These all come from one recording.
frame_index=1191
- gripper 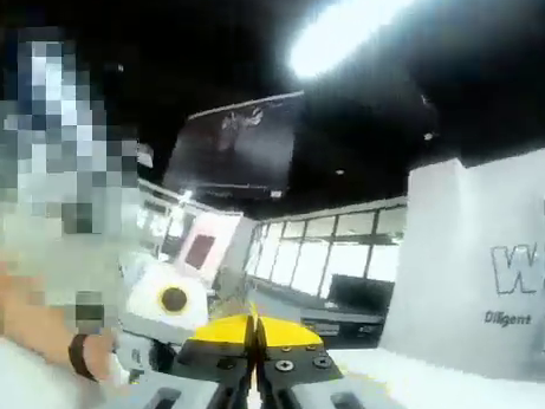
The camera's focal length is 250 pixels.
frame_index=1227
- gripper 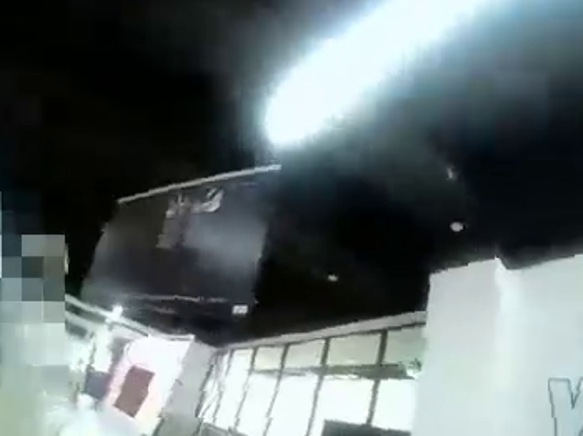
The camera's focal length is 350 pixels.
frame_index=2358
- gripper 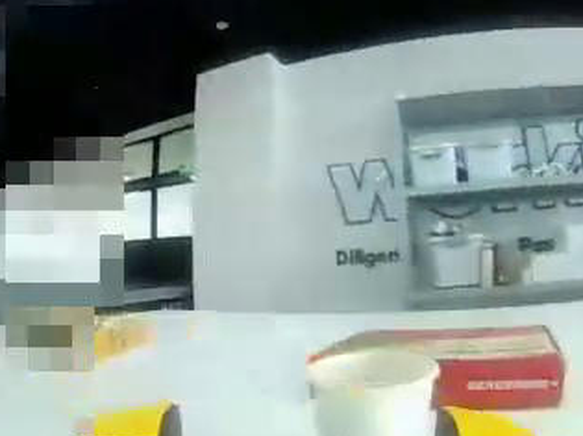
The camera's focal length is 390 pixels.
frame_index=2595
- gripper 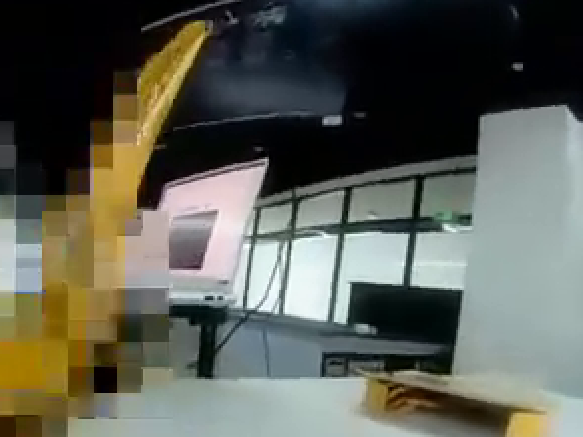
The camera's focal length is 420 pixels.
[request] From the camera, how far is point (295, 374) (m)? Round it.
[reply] 2.3 m.
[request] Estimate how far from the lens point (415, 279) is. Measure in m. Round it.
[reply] 3.9 m.
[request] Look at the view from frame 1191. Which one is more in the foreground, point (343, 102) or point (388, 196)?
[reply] Point (343, 102).
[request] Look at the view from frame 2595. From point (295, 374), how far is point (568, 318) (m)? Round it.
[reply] 1.7 m.
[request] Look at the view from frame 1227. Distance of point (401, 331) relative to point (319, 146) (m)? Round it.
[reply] 2.4 m.
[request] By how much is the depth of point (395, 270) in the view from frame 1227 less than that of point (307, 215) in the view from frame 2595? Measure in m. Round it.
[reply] 2.3 m.
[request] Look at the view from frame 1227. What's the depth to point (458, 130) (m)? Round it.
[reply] 2.0 m.
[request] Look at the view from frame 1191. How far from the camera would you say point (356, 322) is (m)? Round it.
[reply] 2.3 m.
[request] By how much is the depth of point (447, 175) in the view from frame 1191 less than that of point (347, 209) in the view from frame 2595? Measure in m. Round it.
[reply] 2.7 m.
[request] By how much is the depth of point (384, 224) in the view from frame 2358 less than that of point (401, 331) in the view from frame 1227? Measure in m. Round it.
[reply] 1.1 m.
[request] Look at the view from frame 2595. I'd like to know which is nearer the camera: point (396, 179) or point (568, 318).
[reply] Point (568, 318).
